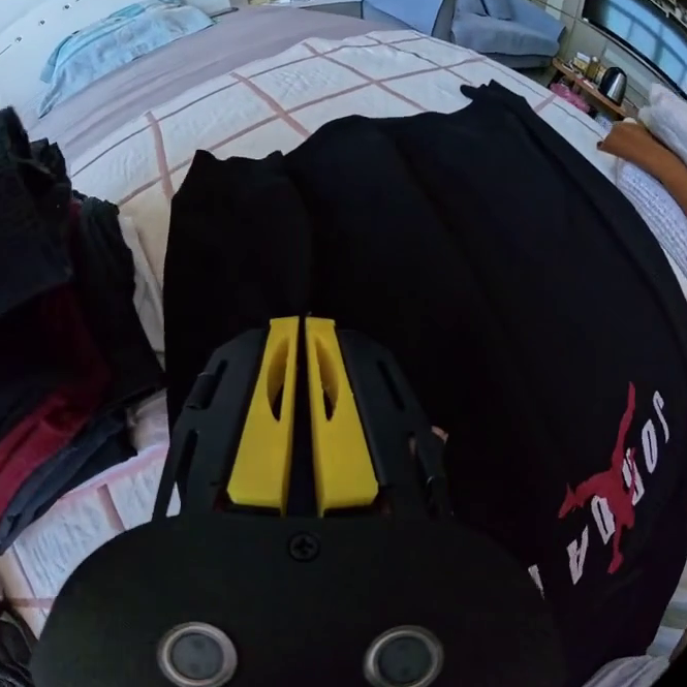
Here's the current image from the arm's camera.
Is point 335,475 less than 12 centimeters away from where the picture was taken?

Yes

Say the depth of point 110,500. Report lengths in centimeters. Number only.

15.1

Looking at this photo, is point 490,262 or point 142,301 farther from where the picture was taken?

point 490,262

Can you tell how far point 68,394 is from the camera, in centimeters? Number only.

8.1

